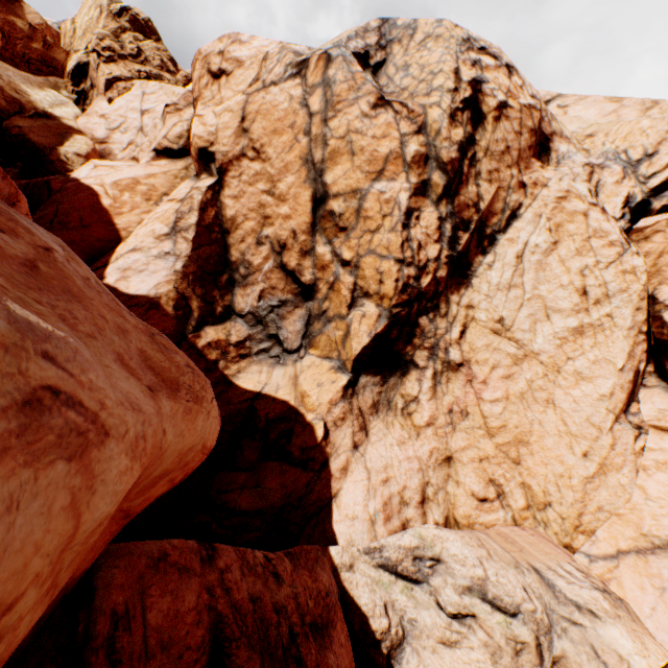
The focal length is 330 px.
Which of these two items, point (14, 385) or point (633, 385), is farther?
point (633, 385)

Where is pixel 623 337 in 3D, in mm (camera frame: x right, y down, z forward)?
(14403, 182, 16609)

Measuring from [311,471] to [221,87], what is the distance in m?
20.7

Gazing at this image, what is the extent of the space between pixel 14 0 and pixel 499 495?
279 ft

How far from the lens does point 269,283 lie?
17.5 m

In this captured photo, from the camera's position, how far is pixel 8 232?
162 inches

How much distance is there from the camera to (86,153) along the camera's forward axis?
30.5 m

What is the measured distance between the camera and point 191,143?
18125mm

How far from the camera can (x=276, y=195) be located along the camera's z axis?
1670cm

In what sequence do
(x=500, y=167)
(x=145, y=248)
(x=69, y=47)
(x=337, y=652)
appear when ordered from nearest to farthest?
(x=337, y=652) < (x=145, y=248) < (x=500, y=167) < (x=69, y=47)

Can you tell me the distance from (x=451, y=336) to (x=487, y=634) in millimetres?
10985

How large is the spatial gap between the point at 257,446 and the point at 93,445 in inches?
460

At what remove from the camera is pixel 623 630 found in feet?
31.2

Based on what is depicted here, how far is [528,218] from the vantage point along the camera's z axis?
17266 millimetres

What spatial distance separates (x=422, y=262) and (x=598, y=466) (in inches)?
469

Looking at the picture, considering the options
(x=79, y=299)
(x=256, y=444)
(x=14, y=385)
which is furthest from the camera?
(x=256, y=444)

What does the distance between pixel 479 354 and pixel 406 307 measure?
14.6 ft

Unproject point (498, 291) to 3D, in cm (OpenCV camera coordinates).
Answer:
(834, -214, 1694)

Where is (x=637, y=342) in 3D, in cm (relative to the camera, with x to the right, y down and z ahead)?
(1526, 45, 1681)

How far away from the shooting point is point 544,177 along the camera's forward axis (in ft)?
58.1

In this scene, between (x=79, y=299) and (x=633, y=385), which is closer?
(x=79, y=299)

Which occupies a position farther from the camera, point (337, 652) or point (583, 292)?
point (583, 292)

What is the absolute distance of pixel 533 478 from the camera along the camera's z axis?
49.2 feet
